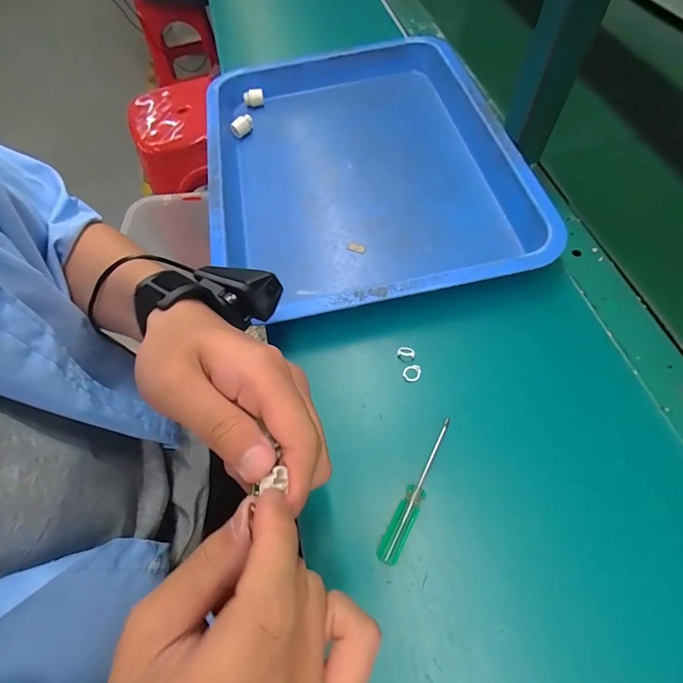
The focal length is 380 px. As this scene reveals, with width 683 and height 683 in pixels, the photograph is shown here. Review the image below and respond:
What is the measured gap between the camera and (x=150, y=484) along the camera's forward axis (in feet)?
1.157

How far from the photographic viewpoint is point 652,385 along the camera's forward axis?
0.327 metres

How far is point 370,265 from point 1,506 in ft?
1.108

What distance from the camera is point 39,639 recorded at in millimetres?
232

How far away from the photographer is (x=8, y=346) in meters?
0.218

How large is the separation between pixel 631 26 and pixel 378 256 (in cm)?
66.8

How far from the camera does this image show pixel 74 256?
1.039 ft

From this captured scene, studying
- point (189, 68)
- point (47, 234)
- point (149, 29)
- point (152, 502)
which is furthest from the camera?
point (189, 68)

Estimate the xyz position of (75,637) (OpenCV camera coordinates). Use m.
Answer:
(-0.175, 0.194, 0.252)

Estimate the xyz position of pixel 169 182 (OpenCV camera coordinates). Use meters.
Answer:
(-0.489, -0.451, 1.093)

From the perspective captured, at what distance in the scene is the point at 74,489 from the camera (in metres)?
0.244

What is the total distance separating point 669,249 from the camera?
499 millimetres

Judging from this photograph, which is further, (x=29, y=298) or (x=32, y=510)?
(x=29, y=298)

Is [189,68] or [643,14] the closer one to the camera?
[643,14]

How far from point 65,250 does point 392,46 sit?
1.767ft

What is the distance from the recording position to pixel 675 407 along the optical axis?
316 millimetres

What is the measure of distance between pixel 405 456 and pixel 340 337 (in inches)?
5.76

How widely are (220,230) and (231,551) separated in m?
0.343

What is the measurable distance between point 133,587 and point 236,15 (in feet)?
3.715

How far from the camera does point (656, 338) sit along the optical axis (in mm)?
349

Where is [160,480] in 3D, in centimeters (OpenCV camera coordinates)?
(-16.8, 12.9, 35.8)

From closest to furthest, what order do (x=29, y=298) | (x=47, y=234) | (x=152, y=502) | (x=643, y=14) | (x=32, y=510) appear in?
1. (x=32, y=510)
2. (x=29, y=298)
3. (x=47, y=234)
4. (x=152, y=502)
5. (x=643, y=14)

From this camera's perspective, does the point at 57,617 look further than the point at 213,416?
Yes
